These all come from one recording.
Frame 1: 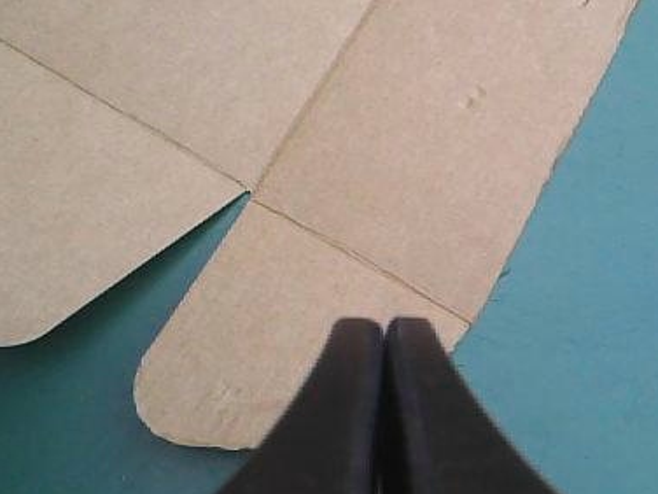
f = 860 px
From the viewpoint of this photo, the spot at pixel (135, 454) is 300 millimeters away.
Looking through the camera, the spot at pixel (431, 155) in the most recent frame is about 327 millimeters away.
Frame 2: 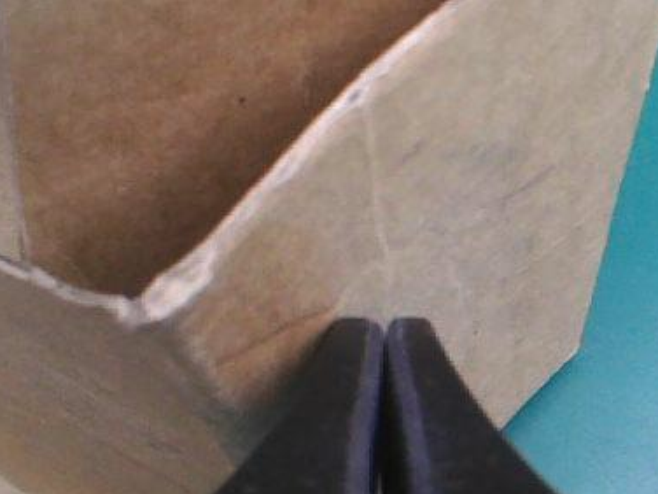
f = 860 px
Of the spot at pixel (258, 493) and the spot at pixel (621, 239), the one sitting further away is the spot at pixel (621, 239).
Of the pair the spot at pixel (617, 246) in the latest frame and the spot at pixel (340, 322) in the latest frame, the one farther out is the spot at pixel (617, 246) in the latest frame.
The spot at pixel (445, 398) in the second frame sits 97 millimeters from the camera.
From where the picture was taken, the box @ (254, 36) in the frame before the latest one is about 340 millimeters away.
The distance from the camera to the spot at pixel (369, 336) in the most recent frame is 112 millimeters.
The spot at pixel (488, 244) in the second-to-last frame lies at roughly 318 millimeters from the camera.
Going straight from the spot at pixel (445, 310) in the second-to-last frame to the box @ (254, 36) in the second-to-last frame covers 132 millimeters.
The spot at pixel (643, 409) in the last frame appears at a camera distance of 263 millimeters.
